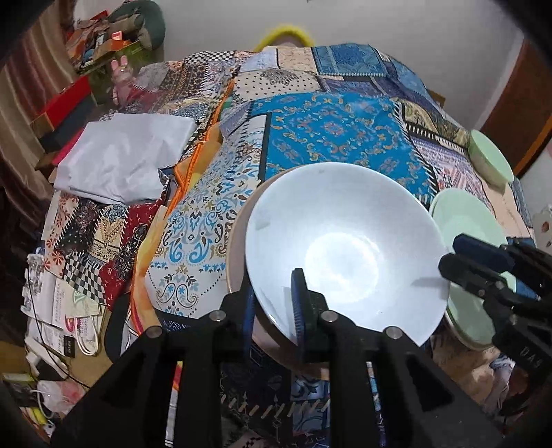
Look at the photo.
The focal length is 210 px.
* **which farther the spot at (238, 197) or the spot at (425, 286):** The spot at (238, 197)
* **the spot at (295, 91) depth:** 47cm
* **far object the spot at (390, 131) vs the spot at (154, 194):** The spot at (154, 194)
* **the spot at (275, 123) to the spot at (425, 316) depth separation:** 15cm
* **line length the spot at (295, 91) to the spot at (390, 131):** 31cm
